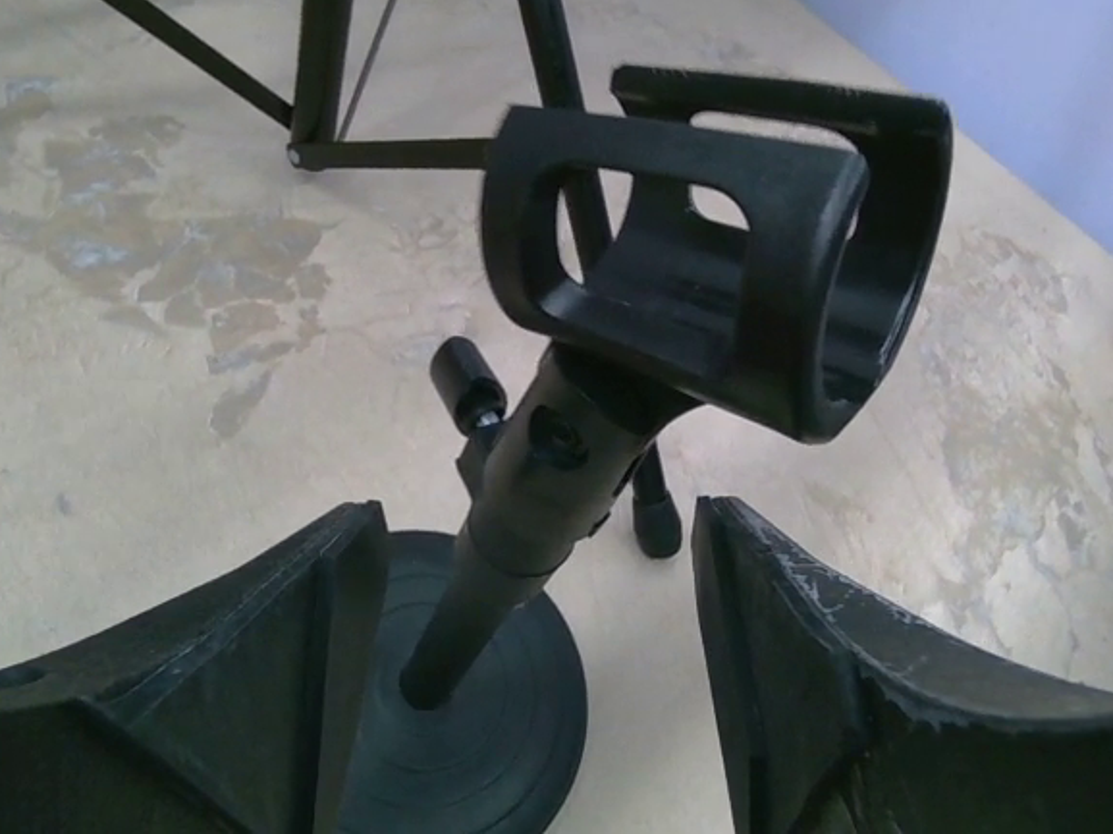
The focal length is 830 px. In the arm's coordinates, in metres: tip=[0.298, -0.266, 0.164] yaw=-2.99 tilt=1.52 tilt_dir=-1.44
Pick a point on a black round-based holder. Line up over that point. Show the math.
Black round-based holder: pixel (745, 321)
Spot straight below the gripper: (541, 518)
Gap right in the picture ≈ 0.002 m
Gap up in the picture ≈ -0.018 m, after correcting for the viewing angle (in raw pixels, the point is above the landing spot)
Picture right, in the arm's axes = (cos(yaw), sin(yaw)) = (cos(-2.99), sin(-2.99)) = (-0.989, -0.151)
Picture up, in the arm's axes = (-sin(yaw), cos(yaw)) = (0.151, -0.989)
Move = gap right × picture right + gap up × picture up = 0.002 × (-0.989, -0.151) + (-0.018) × (0.151, -0.989) = (-0.005, 0.017) m
New position = tip + move = (0.298, -0.266) + (-0.005, 0.017) = (0.293, -0.249) m
Distance to move = √((-0.005)² + 0.017²) = 0.018 m
Already lined up (within 0.02 m)? 0.018 < 0.02, so yes
